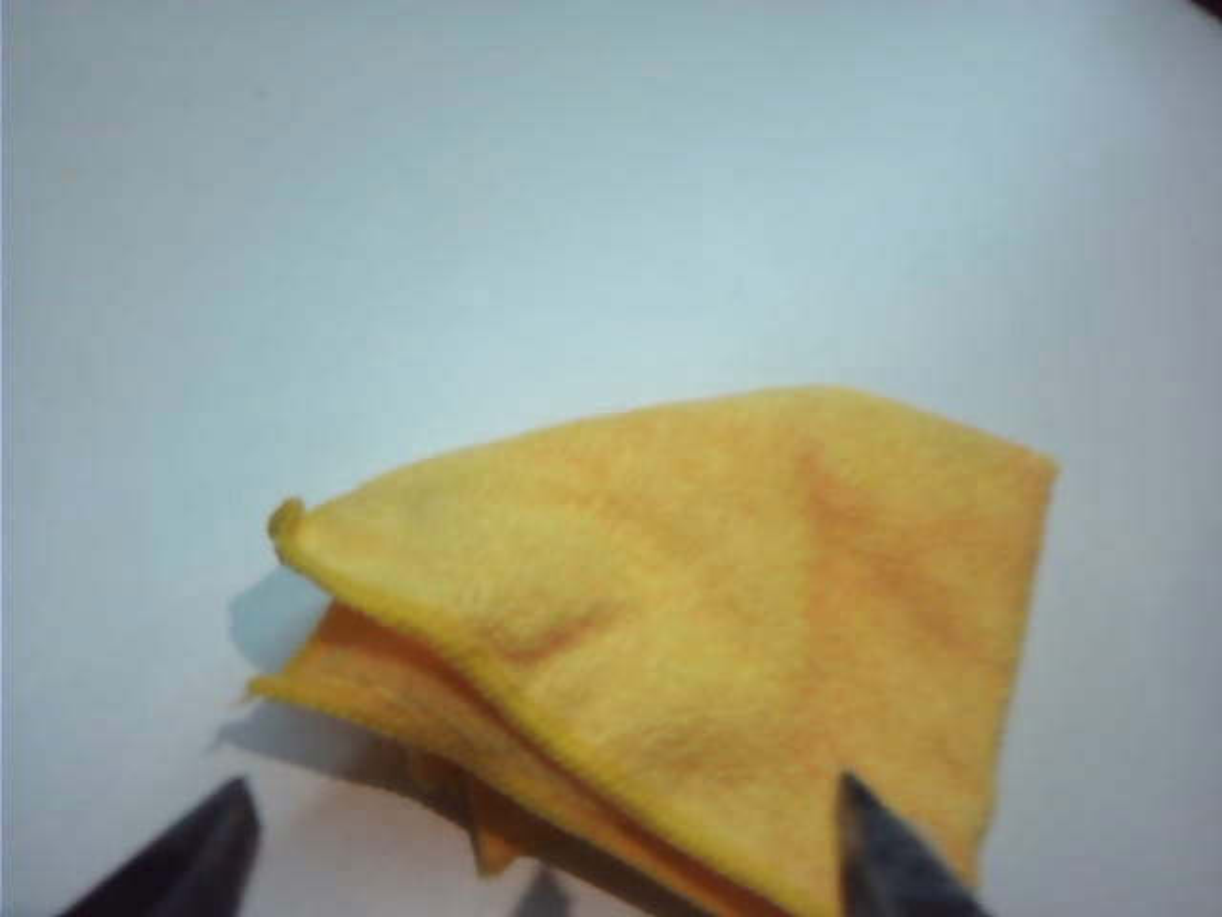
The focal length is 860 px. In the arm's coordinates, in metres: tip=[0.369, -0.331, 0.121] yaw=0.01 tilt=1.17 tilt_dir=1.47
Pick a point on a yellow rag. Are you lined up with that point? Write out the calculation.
Yellow rag: pixel (655, 619)
Spot straight below the gripper: below the picture
Offset right in the picture ≈ 0.029 m
Offset up in the picture ≈ 0.052 m
Picture right, in the arm's axes = (cos(yaw), sin(yaw)) = (cos(0.01), sin(0.01)) = (1.000, 0.010)
Picture up, in the arm's axes = (-sin(yaw), cos(yaw)) = (-0.010, 1.000)
Move = offset right * picture right + offset up * picture up = 0.029 * (1.000, 0.010) + 0.052 * (-0.010, 1.000) = (0.028, 0.052) m
Goal = tip + move = (0.369, -0.331) + (0.028, 0.052) = (0.397, -0.279) m
Length of the move = sqrt(0.028^2 + 0.052^2) = 0.059 m
Lined up (within 0.02 m)? 0.059 >= 0.02, so no
